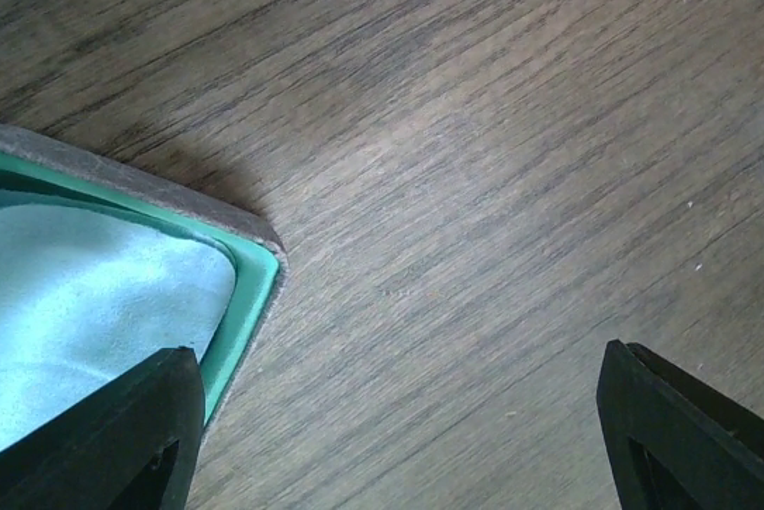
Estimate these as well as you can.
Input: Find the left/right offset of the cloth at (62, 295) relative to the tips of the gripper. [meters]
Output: left 0.067
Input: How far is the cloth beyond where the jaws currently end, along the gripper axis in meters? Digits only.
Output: 0.016
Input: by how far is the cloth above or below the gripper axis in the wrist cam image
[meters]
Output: up 0.005
